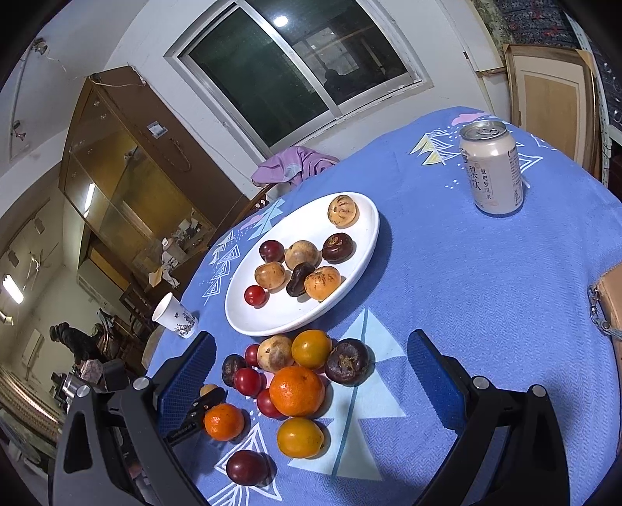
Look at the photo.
> Please tell me the depth of pixel (271,101) as seen from the camera. In m, please.
About 1.25 meters.
> Please identify which of pixel (408,253) and pixel (253,108) is nearest the camera.
Pixel (408,253) sits closer.
> How do pixel (281,201) and pixel (131,353) compare, which is closer to the camera?
Pixel (281,201) is in front.
> So is pixel (321,146) further from the camera than 2 meters, would you say? Write 1 for yes and 0 for no.
0
